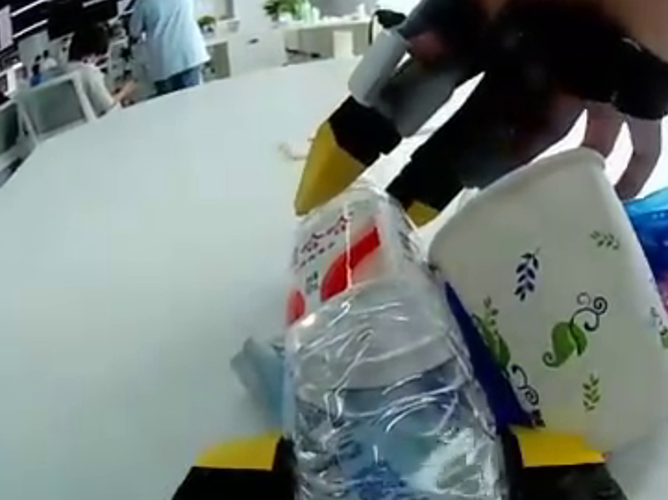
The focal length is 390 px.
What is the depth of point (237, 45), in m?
2.46
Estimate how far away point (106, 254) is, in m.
0.24
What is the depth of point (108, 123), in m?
0.58
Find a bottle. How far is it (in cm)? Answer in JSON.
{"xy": [398, 469], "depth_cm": 8.6}
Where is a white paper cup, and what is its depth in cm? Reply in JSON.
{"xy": [539, 256], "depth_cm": 9.9}
